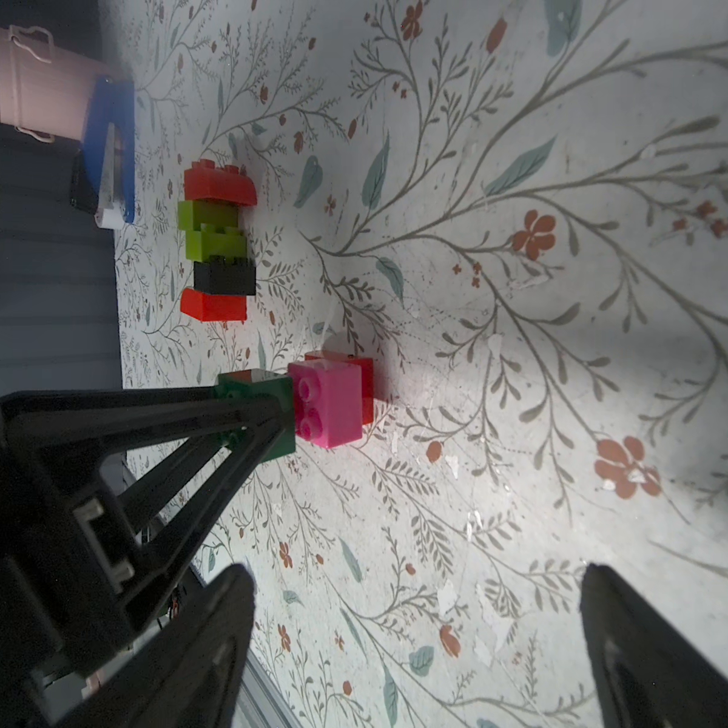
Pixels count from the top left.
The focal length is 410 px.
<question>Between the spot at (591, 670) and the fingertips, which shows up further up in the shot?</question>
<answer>the fingertips</answer>
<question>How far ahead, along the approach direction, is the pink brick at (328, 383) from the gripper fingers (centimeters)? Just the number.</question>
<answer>8.7</answer>
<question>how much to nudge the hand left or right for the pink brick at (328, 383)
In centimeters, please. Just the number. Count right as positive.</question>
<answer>-4.1</answer>
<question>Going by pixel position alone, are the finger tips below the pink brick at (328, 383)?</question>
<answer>yes</answer>
